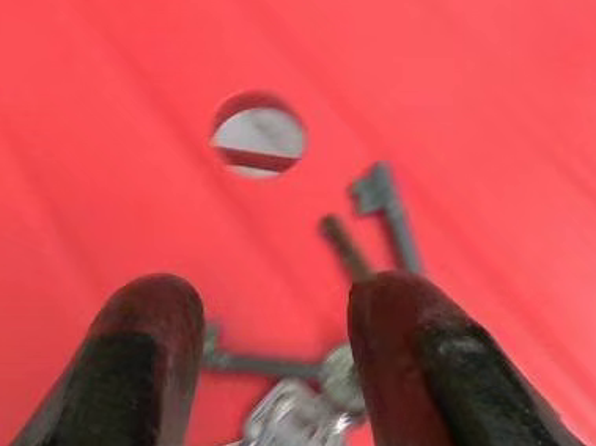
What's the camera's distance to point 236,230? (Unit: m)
0.189

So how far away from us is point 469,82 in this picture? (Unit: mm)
209

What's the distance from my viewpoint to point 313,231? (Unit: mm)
188

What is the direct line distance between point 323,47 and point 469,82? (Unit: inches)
1.9

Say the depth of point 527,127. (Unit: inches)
8.0

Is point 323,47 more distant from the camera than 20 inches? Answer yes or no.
No.

